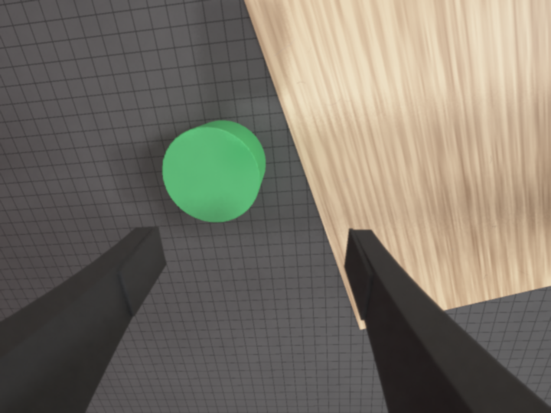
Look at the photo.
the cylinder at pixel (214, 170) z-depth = 161 millimetres
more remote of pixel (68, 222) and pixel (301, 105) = pixel (68, 222)
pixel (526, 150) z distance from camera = 183 millimetres
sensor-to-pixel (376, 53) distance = 167 millimetres
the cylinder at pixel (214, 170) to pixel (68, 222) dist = 152 millimetres
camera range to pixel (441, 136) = 183 millimetres
